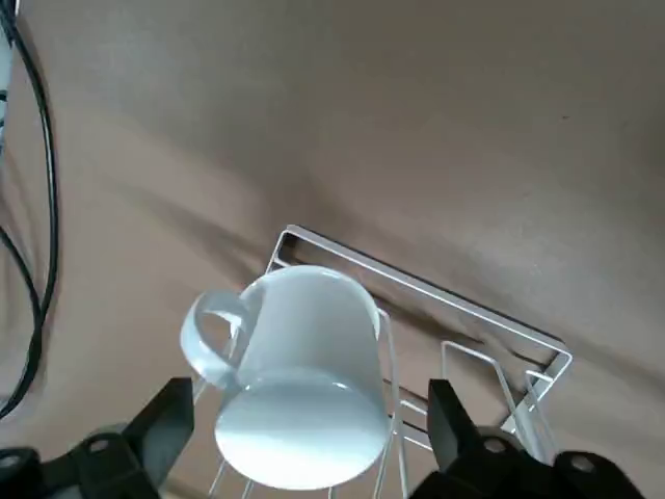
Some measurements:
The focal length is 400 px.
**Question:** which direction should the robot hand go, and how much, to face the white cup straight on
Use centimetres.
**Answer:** Move the gripper 0.4 centimetres left and 0.4 centimetres up.

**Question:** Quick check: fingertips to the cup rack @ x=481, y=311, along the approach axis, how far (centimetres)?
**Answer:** The cup rack is 14.3 centimetres ahead.

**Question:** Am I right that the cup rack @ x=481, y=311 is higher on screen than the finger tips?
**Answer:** Yes.

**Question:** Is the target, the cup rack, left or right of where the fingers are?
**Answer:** Right for the cup rack.

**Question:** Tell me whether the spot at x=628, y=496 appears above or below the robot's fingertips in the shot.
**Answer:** The spot at x=628, y=496 appears below the robot's fingertips in the shot.

